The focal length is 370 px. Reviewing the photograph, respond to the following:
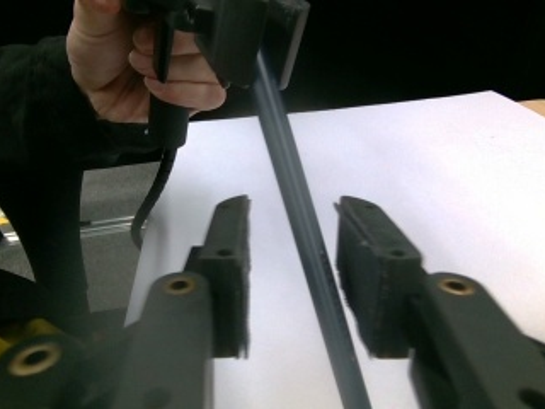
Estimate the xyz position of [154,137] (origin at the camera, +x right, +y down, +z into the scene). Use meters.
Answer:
(-0.072, -0.041, 0.224)

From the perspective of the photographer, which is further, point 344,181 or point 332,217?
point 344,181

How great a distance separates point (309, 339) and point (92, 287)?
48.43 inches

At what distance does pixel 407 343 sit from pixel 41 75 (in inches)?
12.27

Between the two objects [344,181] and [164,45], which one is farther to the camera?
[344,181]

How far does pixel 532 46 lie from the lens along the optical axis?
89.1 cm

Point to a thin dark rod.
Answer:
(302, 230)

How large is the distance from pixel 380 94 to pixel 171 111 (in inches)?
28.15

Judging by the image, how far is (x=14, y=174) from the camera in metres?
0.38

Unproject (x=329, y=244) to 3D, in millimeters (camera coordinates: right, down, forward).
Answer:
(49, 35, 323)

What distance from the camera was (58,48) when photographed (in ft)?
0.86

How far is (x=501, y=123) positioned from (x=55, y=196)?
0.57 m

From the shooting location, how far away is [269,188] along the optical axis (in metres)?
0.40

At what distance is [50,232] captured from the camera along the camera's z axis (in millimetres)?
459

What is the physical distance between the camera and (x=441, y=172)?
40.2 cm

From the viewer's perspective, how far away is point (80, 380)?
5.5 cm

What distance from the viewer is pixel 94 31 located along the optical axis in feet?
0.58

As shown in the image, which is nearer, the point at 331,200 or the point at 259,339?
the point at 259,339
